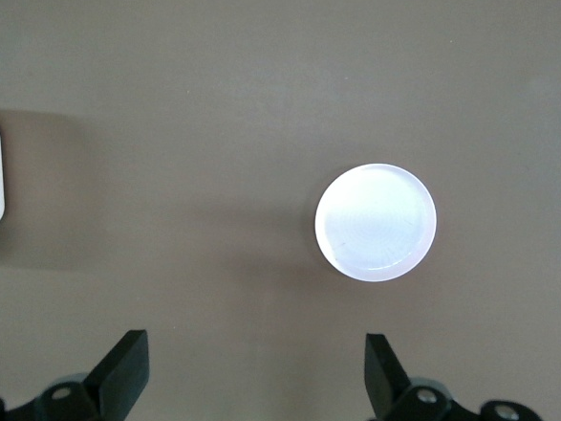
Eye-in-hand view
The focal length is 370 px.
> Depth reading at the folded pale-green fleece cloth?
The camera can't see the folded pale-green fleece cloth from here.
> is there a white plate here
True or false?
true
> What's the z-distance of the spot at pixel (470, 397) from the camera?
approximately 62.6 cm
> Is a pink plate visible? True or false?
false
